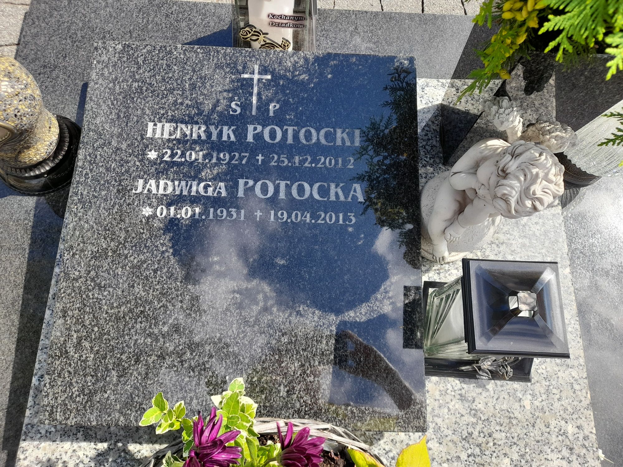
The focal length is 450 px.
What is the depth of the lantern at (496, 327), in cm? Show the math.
Edge pixels: (424, 319), (564, 319)
Actual span ≈ 16.3 cm
Apparent span = 564 - 424 = 140 px
Distance = focal length * actual span / apparent span = 450 * 16.3 / 140 = 52.4 cm
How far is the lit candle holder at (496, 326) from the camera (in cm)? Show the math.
Edge pixels: (424, 319), (564, 319)
Actual span ≈ 16.3 cm
Apparent span = 564 - 424 = 140 px
Distance = focal length * actual span / apparent span = 450 * 16.3 / 140 = 52.4 cm
